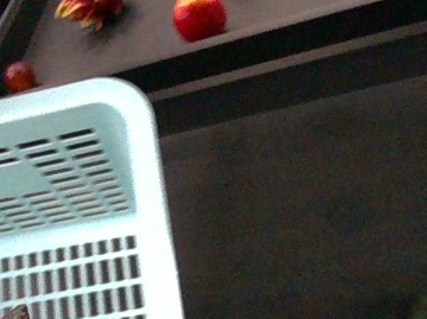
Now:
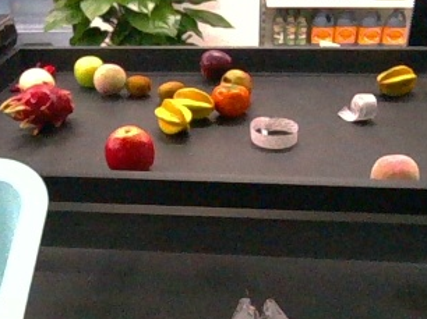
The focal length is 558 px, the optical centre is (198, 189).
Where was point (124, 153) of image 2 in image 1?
[195, 21]
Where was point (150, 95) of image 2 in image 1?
out of view
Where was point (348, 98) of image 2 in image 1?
out of view
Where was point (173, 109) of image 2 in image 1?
out of view
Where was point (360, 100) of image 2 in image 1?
out of view
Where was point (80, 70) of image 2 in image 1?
out of view
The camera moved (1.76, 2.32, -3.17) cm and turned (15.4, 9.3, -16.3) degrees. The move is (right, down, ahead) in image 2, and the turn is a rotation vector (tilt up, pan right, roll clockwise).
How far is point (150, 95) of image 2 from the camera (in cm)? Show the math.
Same point in image 1: out of view, so can't triangulate
Estimated depth ≈ 133.9 cm
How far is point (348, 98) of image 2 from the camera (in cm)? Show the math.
Same point in image 1: out of view, so can't triangulate
Estimated depth ≈ 129.9 cm
